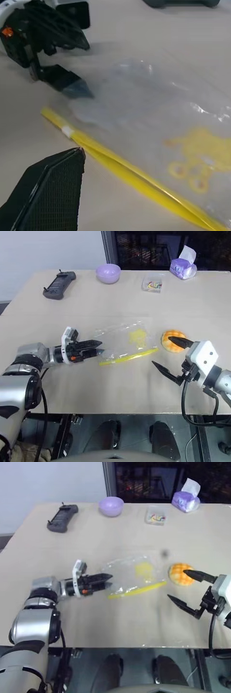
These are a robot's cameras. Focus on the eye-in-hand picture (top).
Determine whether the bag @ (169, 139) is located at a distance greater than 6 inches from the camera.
Yep.
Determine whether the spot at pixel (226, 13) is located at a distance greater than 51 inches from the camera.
Nope.
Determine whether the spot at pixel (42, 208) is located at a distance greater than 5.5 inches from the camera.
Nope.
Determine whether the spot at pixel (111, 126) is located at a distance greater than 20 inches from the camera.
Nope.
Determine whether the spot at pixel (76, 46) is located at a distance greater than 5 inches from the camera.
Yep.
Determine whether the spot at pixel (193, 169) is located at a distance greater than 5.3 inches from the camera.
Yep.
